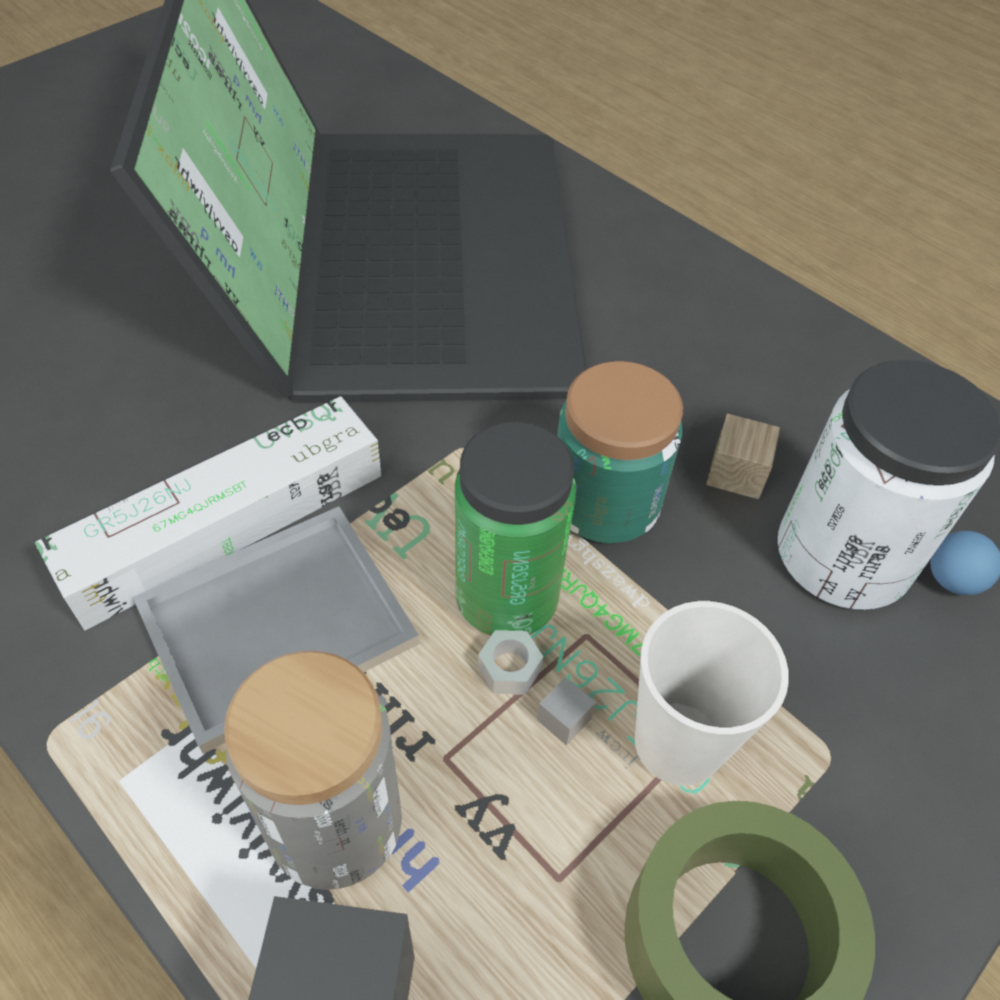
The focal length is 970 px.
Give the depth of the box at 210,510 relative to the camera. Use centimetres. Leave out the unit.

58.0

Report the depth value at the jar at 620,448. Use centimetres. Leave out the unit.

54.5

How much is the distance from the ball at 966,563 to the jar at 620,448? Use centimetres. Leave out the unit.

22.5

